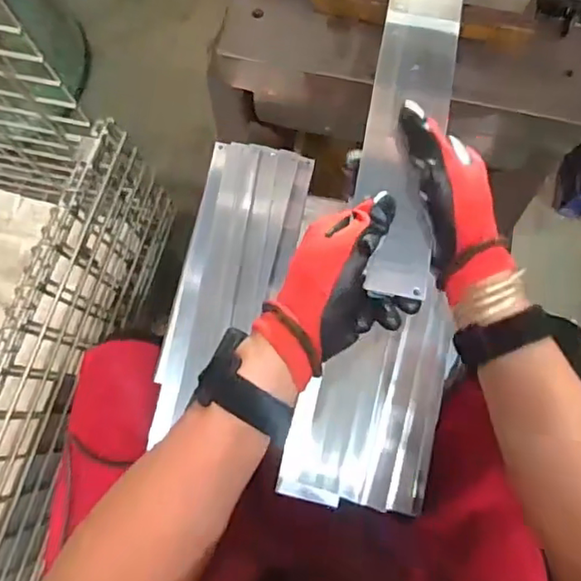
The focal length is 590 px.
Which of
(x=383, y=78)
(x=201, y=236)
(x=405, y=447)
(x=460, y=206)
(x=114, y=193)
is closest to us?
(x=460, y=206)

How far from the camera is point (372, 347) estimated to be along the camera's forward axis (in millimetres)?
588

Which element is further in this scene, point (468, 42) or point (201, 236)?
point (201, 236)

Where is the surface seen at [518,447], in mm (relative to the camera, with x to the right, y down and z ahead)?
(148, 99, 392)

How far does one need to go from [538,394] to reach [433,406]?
19.9cm

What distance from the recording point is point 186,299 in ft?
2.050

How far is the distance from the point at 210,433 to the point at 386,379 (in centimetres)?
25.3

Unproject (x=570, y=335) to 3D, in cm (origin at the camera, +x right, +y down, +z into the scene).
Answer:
(27.6, 4.1, 57.5)

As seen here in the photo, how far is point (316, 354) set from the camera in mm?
392

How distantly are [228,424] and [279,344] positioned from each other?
0.056 meters

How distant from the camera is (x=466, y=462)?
540 mm

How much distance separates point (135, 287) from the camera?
0.995 metres

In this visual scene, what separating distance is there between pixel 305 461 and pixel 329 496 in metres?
0.038

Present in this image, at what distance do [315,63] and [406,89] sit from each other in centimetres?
11.9

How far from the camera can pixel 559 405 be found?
378mm

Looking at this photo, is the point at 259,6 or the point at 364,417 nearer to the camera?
the point at 259,6

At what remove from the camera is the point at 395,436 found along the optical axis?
1.882 ft

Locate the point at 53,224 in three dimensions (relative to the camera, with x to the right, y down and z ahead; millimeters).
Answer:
(-278, -83, 711)

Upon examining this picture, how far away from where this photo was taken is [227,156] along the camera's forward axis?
65.4cm

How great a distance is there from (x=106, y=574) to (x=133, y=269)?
2.191 feet

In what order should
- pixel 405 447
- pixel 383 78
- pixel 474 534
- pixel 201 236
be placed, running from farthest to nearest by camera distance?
pixel 201 236 → pixel 405 447 → pixel 474 534 → pixel 383 78

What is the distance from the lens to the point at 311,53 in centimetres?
52.8
